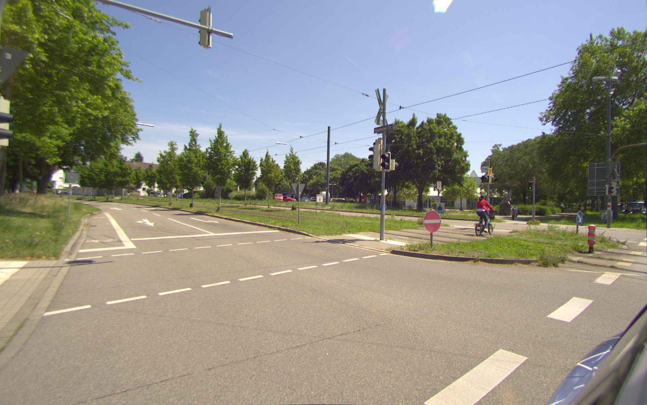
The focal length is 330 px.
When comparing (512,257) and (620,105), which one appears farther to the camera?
(620,105)

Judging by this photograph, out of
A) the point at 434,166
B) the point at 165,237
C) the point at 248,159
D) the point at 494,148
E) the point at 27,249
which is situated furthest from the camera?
the point at 494,148

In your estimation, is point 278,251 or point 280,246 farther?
point 280,246

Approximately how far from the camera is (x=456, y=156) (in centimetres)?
4112

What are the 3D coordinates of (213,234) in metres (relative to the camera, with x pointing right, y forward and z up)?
(-4.18, 13.23, -1.37)

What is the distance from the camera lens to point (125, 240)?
1150 centimetres

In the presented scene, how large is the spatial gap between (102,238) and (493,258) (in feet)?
41.4

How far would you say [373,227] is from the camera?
1643 centimetres

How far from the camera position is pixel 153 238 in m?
12.0

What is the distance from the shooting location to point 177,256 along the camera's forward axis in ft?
27.7

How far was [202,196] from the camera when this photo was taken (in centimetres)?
7623

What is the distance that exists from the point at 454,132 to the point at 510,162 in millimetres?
22340

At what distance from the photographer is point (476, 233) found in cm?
1487

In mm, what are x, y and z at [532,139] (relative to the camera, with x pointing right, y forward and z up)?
(42840, 67099, 11472)

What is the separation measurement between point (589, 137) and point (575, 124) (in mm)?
2129

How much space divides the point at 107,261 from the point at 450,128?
43668 mm

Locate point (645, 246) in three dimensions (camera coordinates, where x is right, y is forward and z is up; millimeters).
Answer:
(11100, 11362, -1571)

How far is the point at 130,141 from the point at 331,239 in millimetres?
38700

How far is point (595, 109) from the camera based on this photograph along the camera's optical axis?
3259 centimetres

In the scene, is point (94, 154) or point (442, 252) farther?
point (94, 154)

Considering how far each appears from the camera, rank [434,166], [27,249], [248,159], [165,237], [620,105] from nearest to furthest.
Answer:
1. [27,249]
2. [165,237]
3. [620,105]
4. [434,166]
5. [248,159]

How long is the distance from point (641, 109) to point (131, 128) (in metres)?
49.1

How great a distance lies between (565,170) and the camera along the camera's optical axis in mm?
39566
